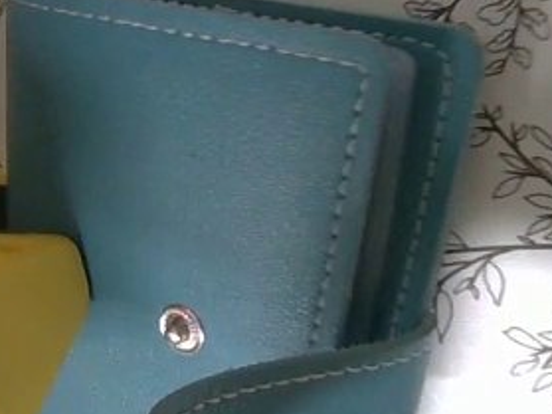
the surface at (463, 383) depth estimate:
0.13 meters
the surface at (505, 286) depth (from camera):
0.13 meters
the surface at (551, 62) depth value:
0.11 meters
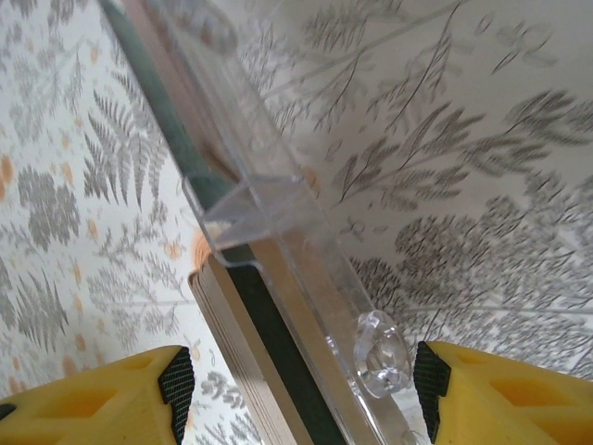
the surface at (433, 147) depth estimate:
0.15 meters
the surface at (435, 62) depth (from camera):
0.14 meters
the surface at (73, 295) depth value:
0.36 meters
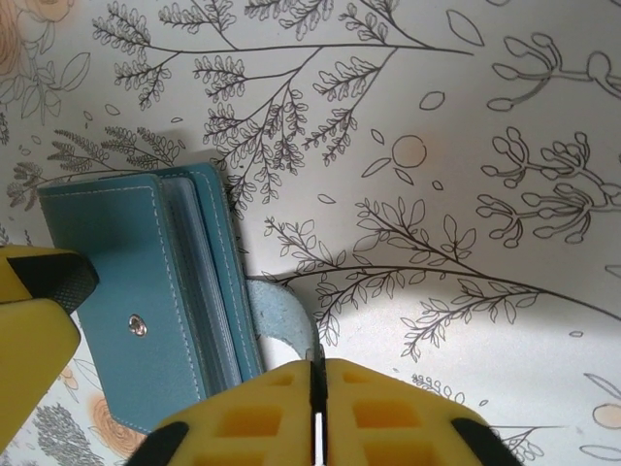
the surface at (597, 235) depth estimate:
0.09 meters
the surface at (321, 70) depth (from camera):
0.10 meters
the surface at (468, 18) depth value:
0.09 meters
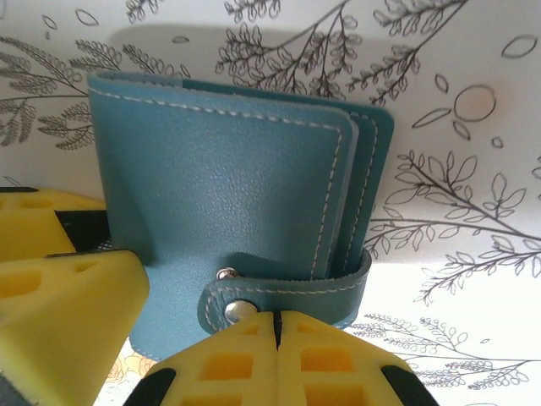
the surface at (209, 222) depth estimate:
0.09 meters
the surface at (268, 284) depth (from camera):
0.09 meters
the surface at (450, 231) depth value:
0.10 meters
